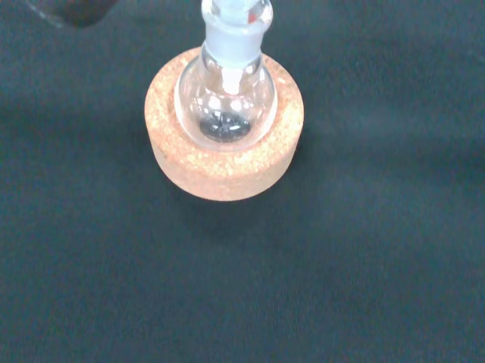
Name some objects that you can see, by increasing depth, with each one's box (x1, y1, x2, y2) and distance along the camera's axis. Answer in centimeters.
1. clear glass flask: [174, 0, 277, 152], 21.2 cm
2. cork ring stand: [145, 48, 304, 201], 21.6 cm

